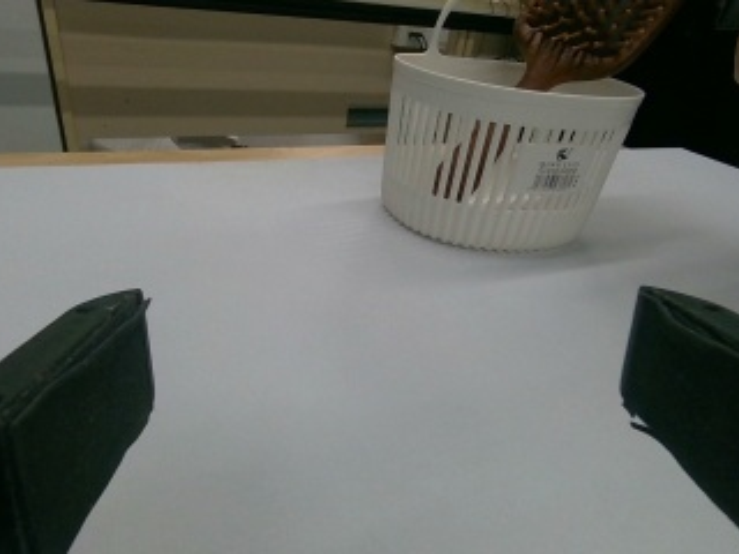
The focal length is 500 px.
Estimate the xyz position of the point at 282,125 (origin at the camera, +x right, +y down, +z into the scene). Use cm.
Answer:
(-26.5, -45.8, 150.1)

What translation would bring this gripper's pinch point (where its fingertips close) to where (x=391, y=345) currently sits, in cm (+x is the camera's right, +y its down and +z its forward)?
(0.8, 2.4, 12.0)

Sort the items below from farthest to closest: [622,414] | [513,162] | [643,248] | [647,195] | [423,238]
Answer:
[647,195], [643,248], [423,238], [513,162], [622,414]

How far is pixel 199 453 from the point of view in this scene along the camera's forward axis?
0.551 feet

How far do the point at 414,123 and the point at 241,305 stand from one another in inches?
6.04

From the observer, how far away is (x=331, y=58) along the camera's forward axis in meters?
1.451

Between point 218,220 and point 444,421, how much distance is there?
0.199 m

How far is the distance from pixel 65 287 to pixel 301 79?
1.342m

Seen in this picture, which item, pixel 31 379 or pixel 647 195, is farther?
pixel 647 195

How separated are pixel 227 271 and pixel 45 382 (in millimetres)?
214

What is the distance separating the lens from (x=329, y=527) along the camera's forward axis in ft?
0.500

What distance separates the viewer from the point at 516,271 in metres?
0.314

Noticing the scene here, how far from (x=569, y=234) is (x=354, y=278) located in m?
0.152

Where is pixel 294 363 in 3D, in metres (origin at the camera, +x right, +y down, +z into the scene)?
(-0.033, 0.037, 0.213)

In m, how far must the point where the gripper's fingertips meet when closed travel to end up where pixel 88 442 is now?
0.064

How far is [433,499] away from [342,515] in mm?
31

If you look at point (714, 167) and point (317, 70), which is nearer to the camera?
point (714, 167)

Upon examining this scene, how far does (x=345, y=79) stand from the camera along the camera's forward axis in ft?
4.945

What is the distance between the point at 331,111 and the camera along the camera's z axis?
1545mm

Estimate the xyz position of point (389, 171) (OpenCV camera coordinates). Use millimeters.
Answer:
(12, -71, 343)

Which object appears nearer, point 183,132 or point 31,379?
point 31,379

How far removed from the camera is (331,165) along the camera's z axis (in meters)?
0.438

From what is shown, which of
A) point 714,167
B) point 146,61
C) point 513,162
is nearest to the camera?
point 513,162

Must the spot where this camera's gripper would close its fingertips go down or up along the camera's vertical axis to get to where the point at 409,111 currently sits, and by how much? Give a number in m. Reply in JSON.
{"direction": "up", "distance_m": 0.108}

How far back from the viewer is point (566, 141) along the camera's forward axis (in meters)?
0.288

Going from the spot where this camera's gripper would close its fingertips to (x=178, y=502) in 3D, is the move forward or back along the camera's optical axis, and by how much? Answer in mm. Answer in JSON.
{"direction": "forward", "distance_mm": 38}

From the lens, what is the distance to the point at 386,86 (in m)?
1.583
